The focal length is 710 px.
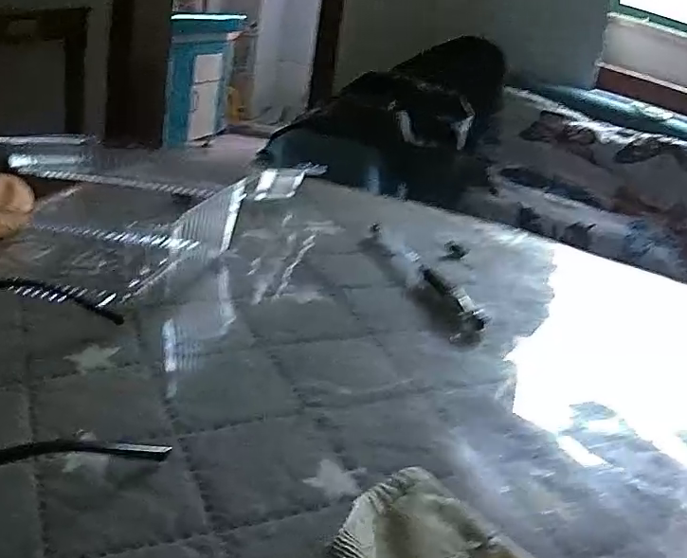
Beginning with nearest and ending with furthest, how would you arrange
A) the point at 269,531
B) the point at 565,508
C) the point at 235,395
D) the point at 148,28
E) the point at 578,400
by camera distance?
the point at 269,531, the point at 565,508, the point at 235,395, the point at 578,400, the point at 148,28

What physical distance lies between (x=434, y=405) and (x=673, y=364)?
169 mm

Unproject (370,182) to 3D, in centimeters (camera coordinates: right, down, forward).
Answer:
(5.2, -19.0, 136.9)

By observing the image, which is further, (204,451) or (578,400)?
(578,400)

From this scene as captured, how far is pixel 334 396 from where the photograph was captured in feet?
0.940

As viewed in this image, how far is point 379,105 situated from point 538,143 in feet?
1.784

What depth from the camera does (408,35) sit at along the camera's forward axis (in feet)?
6.732

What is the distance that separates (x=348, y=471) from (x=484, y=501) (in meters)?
0.050

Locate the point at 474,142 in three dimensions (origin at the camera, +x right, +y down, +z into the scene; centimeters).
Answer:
(33.8, -36.8, 182.3)

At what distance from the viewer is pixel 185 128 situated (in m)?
3.380

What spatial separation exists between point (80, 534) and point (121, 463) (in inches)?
1.46

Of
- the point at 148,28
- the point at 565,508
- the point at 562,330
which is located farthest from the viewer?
the point at 148,28

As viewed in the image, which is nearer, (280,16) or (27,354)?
(27,354)

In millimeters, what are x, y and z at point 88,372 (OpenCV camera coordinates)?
(-106, 36, 278)

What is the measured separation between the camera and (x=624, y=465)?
269mm

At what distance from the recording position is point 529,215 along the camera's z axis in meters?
1.652

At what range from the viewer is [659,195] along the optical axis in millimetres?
1696

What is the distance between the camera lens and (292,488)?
22.8cm

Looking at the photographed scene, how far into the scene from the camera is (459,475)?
0.247m

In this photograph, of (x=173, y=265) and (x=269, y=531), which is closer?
(x=269, y=531)

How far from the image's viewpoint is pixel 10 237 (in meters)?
0.408

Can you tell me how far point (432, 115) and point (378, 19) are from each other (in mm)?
746

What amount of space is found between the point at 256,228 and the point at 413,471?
0.261 metres
